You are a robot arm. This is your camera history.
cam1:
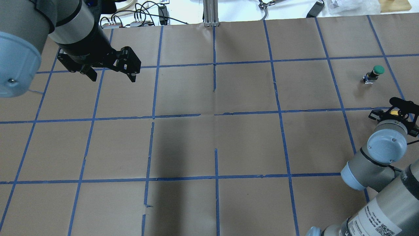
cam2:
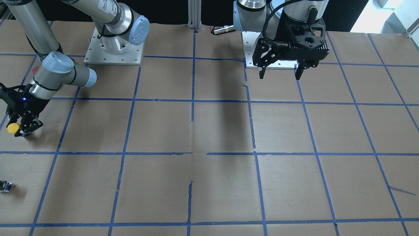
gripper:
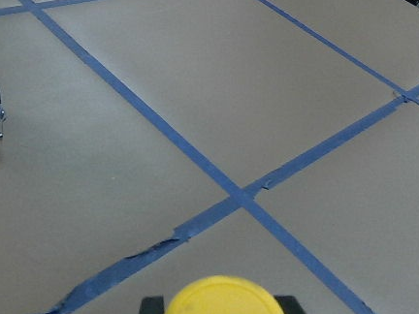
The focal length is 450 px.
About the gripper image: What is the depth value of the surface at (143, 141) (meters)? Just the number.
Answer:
0.285
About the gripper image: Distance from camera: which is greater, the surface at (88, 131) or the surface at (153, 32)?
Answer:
surface at (153, 32)
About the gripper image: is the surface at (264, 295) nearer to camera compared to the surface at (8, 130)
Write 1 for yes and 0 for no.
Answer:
1
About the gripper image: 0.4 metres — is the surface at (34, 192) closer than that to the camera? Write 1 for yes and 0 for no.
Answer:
1
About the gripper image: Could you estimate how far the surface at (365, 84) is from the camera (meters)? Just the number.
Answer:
0.417
